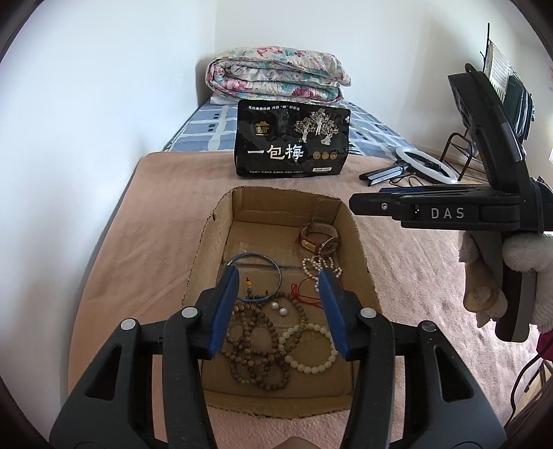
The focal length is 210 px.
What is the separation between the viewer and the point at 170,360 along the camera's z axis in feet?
0.163

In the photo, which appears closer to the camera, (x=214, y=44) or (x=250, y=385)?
(x=250, y=385)

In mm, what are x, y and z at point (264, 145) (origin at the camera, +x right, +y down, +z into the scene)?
(-23, -132, 375)

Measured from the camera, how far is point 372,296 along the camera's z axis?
184 millimetres

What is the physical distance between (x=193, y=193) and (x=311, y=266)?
9.52 inches

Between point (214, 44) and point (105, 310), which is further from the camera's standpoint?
point (214, 44)

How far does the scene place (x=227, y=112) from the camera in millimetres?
813

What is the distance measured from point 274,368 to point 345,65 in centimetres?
170.7

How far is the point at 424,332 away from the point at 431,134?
232.2cm

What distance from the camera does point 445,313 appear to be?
21.6 centimetres

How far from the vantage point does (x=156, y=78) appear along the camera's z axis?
0.415m

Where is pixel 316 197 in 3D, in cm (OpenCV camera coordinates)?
(5.4, -2.9, 29.1)

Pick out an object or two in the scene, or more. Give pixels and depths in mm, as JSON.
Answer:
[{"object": "pink blanket", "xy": [414, 283], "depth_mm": 259}, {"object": "cardboard box", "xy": [359, 249], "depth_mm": 228}]

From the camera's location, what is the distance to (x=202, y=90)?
94.7 cm

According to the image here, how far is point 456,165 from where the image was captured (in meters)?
1.589

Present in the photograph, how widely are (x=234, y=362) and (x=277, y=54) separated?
1.090 metres

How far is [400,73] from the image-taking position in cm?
122.0

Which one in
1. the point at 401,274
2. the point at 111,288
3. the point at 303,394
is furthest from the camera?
the point at 401,274
